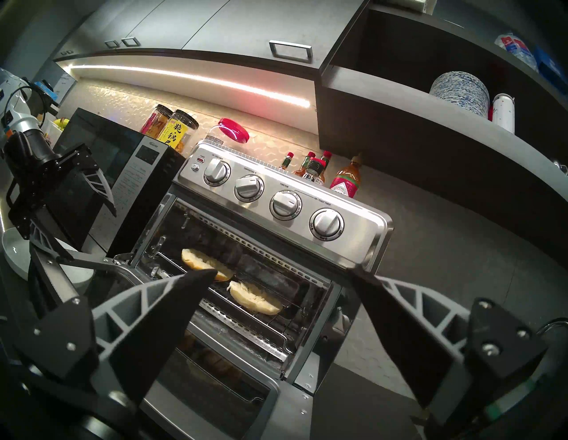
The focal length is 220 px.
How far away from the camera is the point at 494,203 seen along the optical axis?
0.513 metres

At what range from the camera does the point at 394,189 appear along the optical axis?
2.283 feet

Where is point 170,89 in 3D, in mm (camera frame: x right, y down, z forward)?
(-535, -606, 954)

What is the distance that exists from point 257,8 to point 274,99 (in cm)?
28.6

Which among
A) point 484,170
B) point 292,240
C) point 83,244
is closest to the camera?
point 292,240

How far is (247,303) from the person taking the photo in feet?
1.136

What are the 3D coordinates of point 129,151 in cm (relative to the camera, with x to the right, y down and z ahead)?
(-33.4, -14.0, 43.7)

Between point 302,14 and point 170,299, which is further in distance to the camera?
point 302,14

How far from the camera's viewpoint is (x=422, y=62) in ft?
1.986

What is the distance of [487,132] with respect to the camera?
380mm

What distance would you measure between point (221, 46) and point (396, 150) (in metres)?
0.565

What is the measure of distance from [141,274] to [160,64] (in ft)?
2.714

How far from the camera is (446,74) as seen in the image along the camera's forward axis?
505 mm

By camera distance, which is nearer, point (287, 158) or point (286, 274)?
point (286, 274)

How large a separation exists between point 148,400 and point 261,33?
2.428ft

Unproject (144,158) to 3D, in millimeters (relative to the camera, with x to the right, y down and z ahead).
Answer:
(-282, -116, 420)

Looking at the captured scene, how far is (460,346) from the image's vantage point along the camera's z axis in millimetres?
48

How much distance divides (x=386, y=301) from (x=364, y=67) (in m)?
0.923

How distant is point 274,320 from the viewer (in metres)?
0.347

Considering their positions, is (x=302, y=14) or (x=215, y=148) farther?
(x=302, y=14)

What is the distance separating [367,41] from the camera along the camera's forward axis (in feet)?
2.090

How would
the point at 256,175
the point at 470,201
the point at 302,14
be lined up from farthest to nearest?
the point at 470,201
the point at 302,14
the point at 256,175

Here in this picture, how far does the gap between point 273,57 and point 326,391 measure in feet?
2.702
